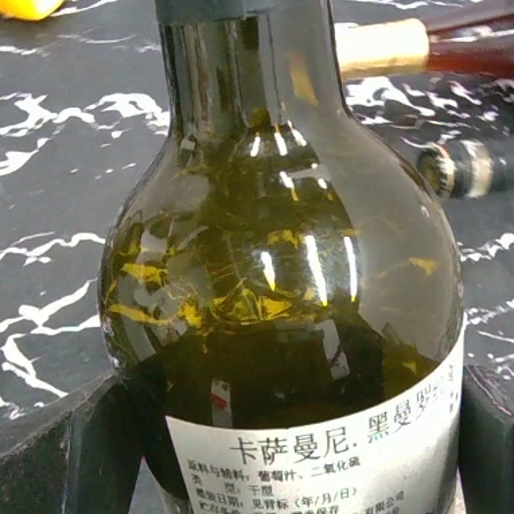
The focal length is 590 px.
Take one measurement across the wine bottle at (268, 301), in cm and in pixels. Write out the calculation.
True size ≈ 6.5 cm
Edge pixels: (98, 301), (460, 301)
Size in the image = 460 - 98 = 362 px
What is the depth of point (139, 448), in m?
0.097
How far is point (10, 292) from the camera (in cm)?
27.6
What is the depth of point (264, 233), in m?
0.091
